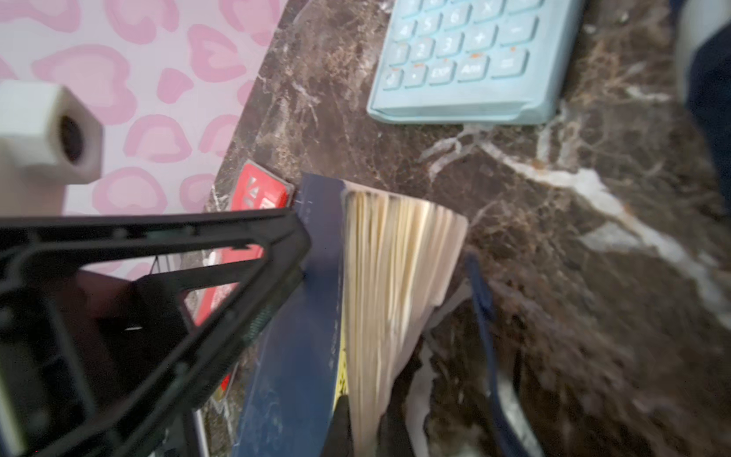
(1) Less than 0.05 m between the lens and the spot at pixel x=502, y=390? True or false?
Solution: false
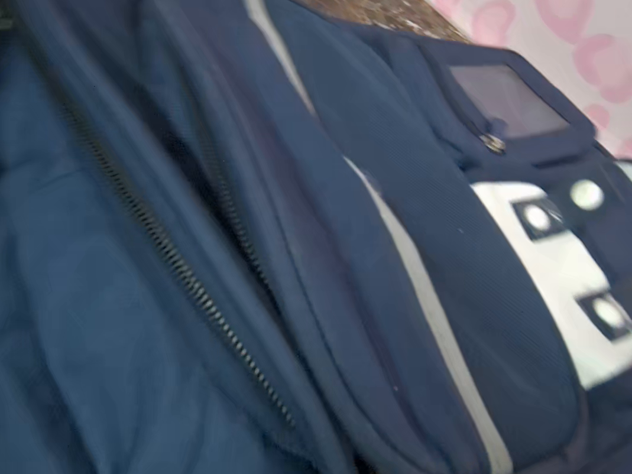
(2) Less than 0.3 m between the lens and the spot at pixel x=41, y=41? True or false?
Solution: true
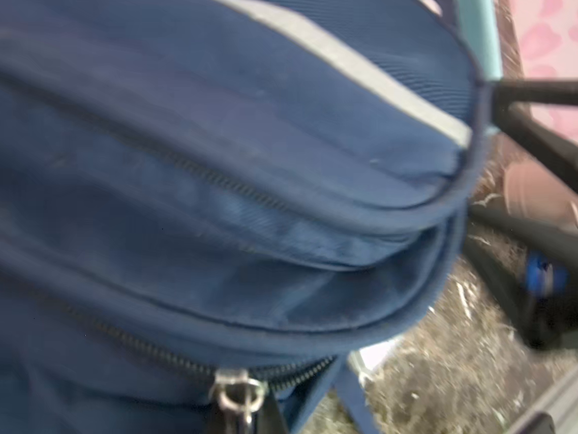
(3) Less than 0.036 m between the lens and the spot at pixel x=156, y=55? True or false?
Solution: false
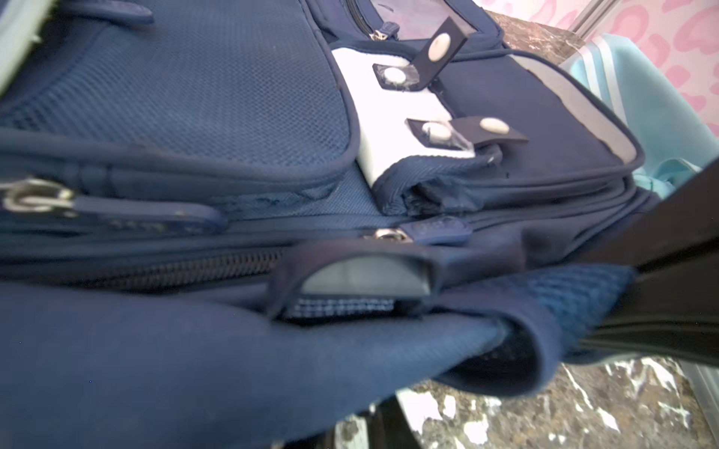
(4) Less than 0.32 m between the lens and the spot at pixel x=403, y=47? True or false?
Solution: true
